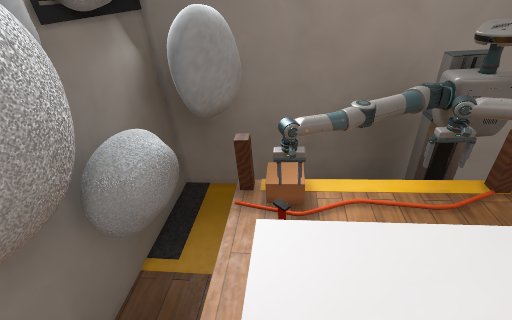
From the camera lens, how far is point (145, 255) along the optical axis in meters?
1.950

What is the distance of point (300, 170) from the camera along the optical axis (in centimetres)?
110.9

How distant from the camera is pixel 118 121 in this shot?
5.413ft

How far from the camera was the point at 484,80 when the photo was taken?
116.9 cm

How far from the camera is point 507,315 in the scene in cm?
55.8

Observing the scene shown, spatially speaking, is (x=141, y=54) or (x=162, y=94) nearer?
(x=141, y=54)

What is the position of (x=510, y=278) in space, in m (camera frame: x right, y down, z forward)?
(0.594, 0.277, 0.624)

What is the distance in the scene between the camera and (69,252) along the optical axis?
128.5cm

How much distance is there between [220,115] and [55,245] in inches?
56.52

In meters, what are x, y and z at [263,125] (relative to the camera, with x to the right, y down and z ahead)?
(0.064, -0.293, 2.268)

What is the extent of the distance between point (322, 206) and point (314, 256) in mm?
550

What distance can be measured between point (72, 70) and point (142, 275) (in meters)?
1.359

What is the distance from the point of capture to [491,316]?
0.559m

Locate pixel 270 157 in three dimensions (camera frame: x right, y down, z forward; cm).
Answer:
(13.2, -2.3, 243.5)

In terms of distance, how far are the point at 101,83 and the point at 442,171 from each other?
2089 millimetres

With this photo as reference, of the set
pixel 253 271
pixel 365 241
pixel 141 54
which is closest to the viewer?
pixel 253 271

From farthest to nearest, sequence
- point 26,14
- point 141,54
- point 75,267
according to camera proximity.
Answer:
point 141,54 → point 75,267 → point 26,14

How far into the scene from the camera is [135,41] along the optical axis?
1.831 meters

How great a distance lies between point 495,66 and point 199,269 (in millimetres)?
1979

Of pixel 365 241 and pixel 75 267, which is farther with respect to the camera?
pixel 75 267

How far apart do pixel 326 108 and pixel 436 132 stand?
111.4cm

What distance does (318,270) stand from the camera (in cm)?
67.8

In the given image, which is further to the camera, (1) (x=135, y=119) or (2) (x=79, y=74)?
(1) (x=135, y=119)
